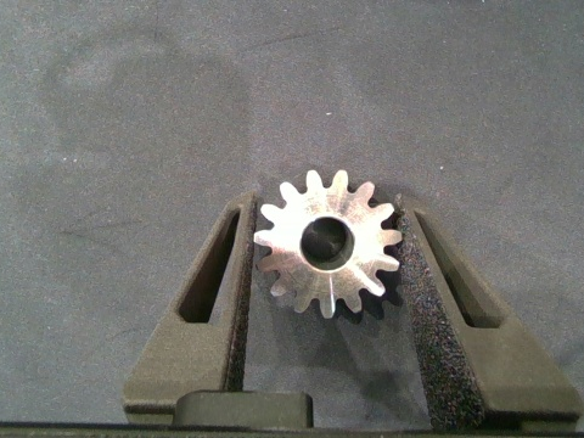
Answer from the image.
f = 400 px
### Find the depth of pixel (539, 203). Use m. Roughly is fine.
Roughly 0.14 metres from the viewpoint.

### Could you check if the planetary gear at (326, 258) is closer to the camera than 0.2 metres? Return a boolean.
true

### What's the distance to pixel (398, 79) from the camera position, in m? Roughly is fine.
Close to 0.14 metres.

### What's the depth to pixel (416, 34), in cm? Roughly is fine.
The camera is 14 centimetres from pixel (416, 34).

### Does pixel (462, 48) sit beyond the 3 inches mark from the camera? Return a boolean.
true

